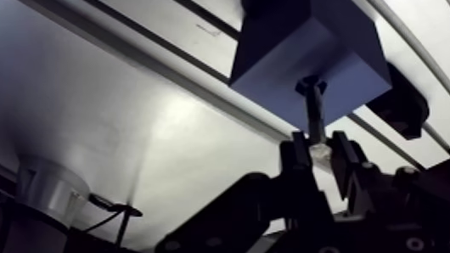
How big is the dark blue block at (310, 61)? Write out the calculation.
Actual size ~ 10.9 cm
Opposite edges: (243, 1), (360, 105)
Apparent size = sqrt((360 - 243)**2 + (105 - 1)**2) = 157 px
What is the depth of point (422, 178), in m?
0.12
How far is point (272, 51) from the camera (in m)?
0.18
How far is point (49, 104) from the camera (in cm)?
33.9
